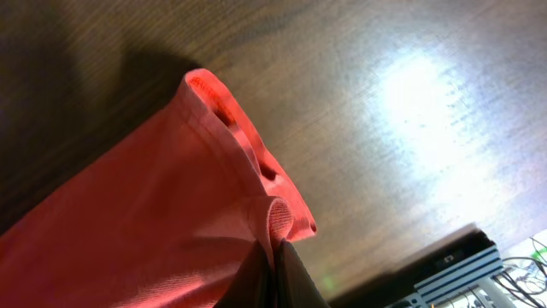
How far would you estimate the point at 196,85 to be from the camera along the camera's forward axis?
185mm

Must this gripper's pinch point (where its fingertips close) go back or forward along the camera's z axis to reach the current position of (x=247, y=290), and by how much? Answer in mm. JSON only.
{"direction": "back", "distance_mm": 34}

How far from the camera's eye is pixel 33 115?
0.627 feet

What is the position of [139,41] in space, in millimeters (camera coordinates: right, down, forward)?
(-85, -72, 177)

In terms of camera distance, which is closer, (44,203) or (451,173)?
(44,203)

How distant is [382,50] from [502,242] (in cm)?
30.9

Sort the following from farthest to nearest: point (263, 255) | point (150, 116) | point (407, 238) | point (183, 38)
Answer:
point (407, 238), point (150, 116), point (183, 38), point (263, 255)

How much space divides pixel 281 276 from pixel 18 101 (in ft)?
0.720

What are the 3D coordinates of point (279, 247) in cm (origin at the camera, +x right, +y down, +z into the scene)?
(0.2, 2.9, 8.5)

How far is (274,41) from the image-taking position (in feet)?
0.618

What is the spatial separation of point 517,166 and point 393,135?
15.1 cm

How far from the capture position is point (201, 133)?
0.185m

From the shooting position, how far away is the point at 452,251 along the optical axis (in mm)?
328

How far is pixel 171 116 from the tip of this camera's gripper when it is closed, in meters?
0.134

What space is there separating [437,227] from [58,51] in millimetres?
377

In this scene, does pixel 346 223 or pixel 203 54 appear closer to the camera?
pixel 203 54

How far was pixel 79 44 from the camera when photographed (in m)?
0.174

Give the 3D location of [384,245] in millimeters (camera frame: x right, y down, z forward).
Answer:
(127, 105, 311)

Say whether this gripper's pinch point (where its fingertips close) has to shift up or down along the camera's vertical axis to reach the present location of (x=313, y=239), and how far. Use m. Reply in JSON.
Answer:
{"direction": "down", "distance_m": 0.056}

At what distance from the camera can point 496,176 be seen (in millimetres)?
281

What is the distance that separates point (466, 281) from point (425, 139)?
0.703 ft

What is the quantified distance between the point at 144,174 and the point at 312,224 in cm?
15.5

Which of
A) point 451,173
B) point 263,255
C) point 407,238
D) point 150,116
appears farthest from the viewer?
point 407,238

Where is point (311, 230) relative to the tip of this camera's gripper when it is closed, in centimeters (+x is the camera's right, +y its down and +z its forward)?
(3.8, 3.8, 16.6)

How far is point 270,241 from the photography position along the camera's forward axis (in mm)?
87

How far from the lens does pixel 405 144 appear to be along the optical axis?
0.245 m

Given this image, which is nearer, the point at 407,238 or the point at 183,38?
the point at 183,38
